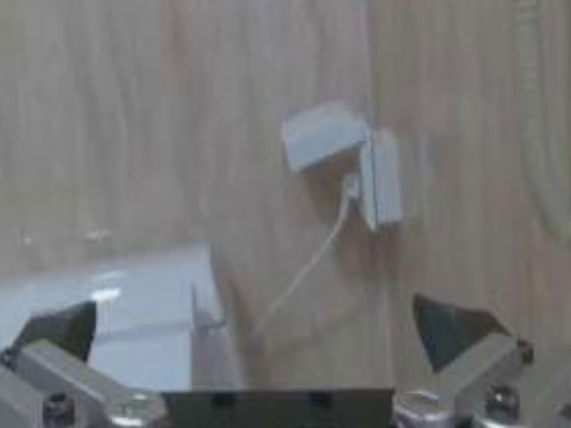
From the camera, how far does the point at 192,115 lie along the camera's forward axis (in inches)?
40.28

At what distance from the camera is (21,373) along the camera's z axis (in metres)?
0.16

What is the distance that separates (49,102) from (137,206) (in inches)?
7.19

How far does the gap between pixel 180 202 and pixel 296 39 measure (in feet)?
0.87

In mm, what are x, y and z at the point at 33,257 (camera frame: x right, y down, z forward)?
(-403, 52, 1045)

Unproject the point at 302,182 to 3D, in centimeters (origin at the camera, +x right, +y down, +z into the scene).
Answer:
(2.5, -3.9, 105.1)

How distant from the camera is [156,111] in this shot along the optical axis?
1016 mm

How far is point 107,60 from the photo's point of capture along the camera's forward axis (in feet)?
3.26

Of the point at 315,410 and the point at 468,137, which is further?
the point at 468,137

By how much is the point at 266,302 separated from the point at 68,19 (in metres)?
0.46

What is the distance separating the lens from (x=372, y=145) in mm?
914

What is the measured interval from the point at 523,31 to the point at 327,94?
63.6 centimetres

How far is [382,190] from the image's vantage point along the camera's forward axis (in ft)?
3.00

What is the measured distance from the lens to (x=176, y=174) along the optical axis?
1039 mm

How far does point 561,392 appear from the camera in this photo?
0.16 m

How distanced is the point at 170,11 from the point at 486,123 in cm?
56.3

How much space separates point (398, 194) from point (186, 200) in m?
0.34

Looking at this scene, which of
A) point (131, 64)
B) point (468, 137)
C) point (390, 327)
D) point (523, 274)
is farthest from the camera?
point (390, 327)

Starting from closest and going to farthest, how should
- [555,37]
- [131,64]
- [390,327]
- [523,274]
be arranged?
[555,37]
[523,274]
[131,64]
[390,327]

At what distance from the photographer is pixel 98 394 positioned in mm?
146

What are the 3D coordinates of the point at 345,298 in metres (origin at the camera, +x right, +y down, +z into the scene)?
(0.093, 0.098, 1.089)

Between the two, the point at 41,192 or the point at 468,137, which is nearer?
the point at 468,137

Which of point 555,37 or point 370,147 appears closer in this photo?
point 555,37
